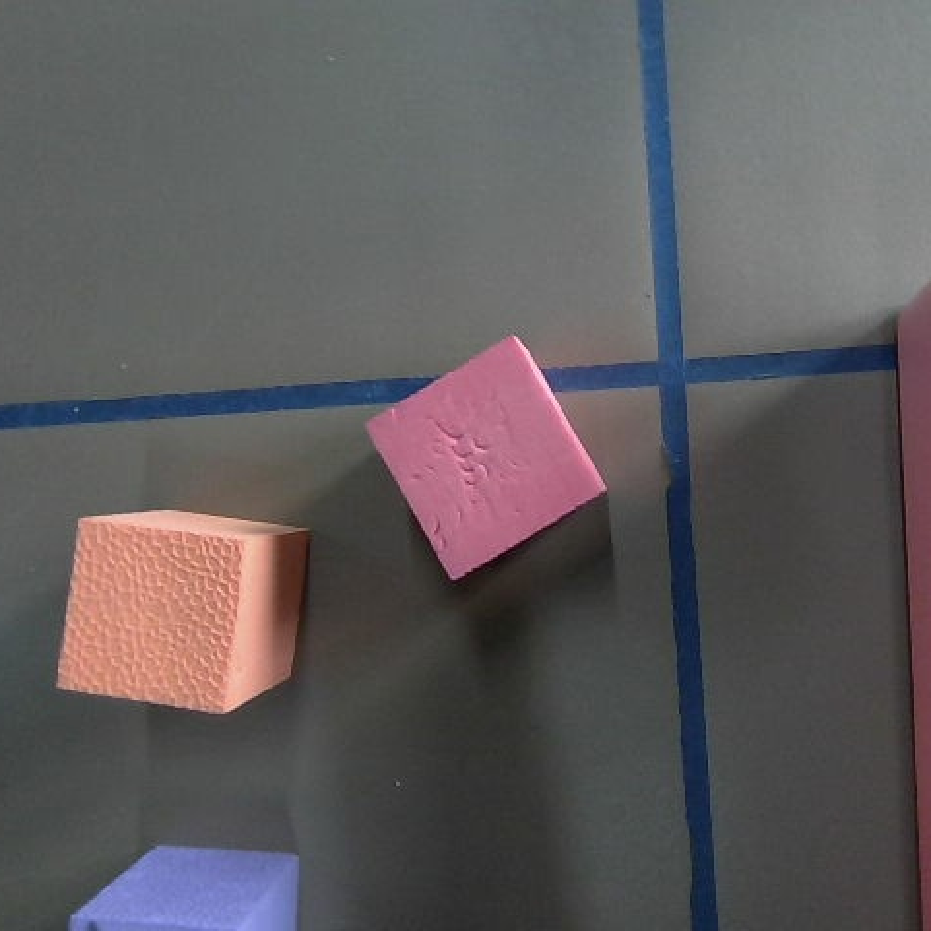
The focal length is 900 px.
[request] How wide is the top block at 487,460, for grasping purposes? Round it. Spell it out.
[reply] Six centimetres.
[request] What's the range from the camera to the top block at 487,460? Round it. Spell it out.
[reply] Thirty centimetres.
[request] From the camera, how far is the bottom block at 181,887? Round it. Spell it out.
[reply] Thirty-three centimetres.
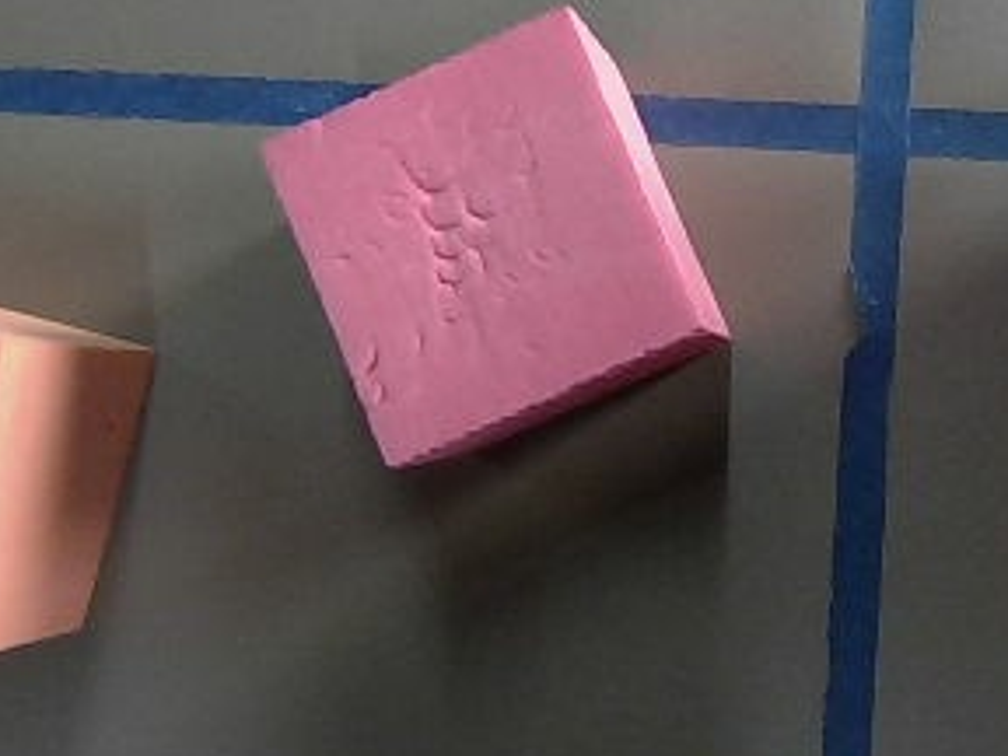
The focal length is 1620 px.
[request] What's the range from the camera to the top block at 484,222? Round it. Spell it out.
[reply] Twenty-eight centimetres.
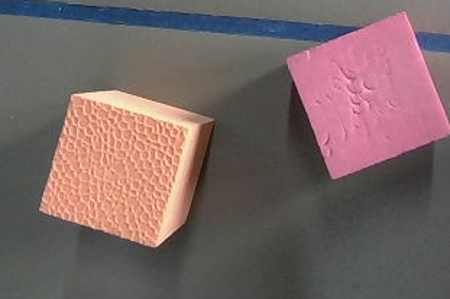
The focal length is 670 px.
[request] What's the range from the camera to the top block at 363,84? Round it. Spell it out.
[reply] Thirty-one centimetres.
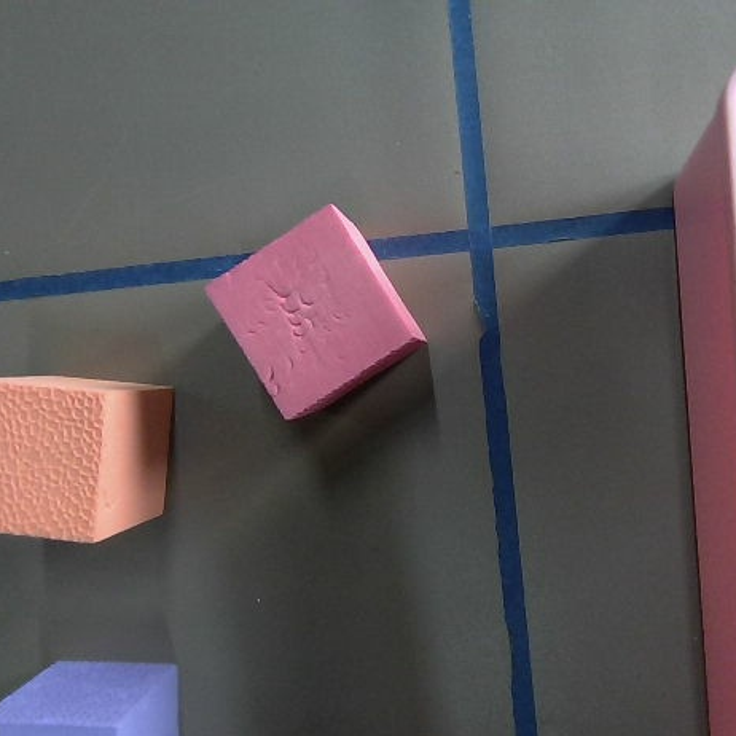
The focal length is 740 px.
[request] What's the range from the camera to the top block at 313,311? Round it. Spell it out.
[reply] Twenty-eight centimetres.
